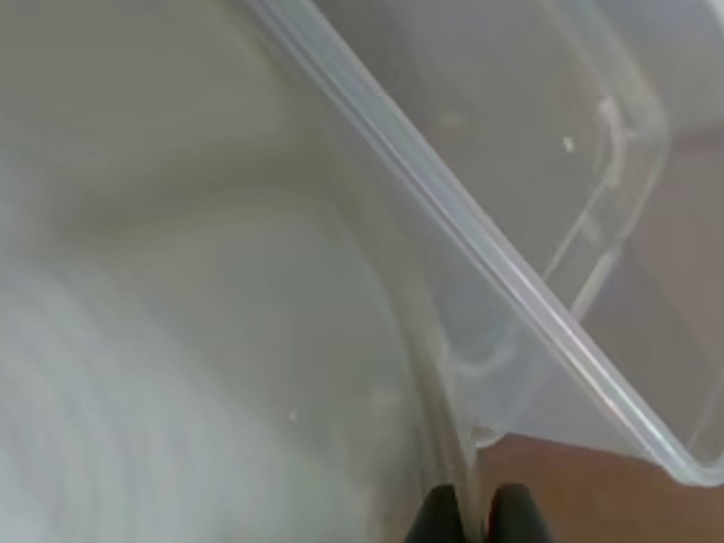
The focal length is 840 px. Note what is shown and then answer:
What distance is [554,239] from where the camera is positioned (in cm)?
33.8

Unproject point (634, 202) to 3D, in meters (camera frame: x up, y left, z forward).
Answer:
(0.030, -0.120, 0.356)

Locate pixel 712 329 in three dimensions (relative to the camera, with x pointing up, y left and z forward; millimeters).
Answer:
(-19, -115, 264)

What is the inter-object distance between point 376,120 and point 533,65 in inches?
7.35

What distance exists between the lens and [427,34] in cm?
31.3

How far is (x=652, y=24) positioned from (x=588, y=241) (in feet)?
0.320

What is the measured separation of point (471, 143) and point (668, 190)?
9.7cm

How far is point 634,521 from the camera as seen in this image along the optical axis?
1.159 feet

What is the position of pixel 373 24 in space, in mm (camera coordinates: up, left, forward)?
(89, -5, 301)

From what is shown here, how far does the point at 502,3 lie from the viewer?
33.5 cm

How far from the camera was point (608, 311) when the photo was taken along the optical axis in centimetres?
31.6

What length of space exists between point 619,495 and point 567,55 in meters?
0.190

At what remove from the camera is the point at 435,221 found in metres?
0.187

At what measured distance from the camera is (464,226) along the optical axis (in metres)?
0.186

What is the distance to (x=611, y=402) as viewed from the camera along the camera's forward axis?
206 mm

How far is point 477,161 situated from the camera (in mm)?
321
